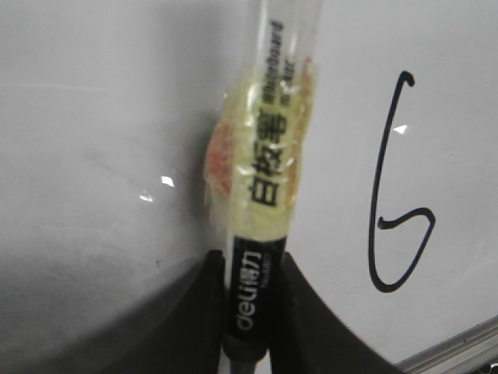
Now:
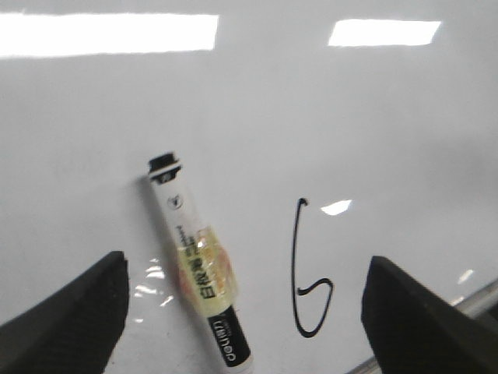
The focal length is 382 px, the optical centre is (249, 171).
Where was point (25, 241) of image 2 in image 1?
out of view
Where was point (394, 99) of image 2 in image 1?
out of view
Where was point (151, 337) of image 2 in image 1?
[131, 264]
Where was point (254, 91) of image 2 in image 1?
out of view
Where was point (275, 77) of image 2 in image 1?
out of view
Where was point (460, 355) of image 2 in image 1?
on the gripper
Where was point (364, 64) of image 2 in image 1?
out of view
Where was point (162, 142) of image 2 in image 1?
out of view
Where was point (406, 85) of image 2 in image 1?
out of view
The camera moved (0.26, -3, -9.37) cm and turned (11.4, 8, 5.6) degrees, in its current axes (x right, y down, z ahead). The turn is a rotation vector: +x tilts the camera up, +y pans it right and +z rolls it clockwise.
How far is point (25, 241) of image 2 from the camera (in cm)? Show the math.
In image 1: out of view, so can't triangulate
Estimated depth ≈ 17.4 cm
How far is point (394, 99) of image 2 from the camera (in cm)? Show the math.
In image 1: out of view, so can't triangulate
Estimated depth ≈ 29.4 cm
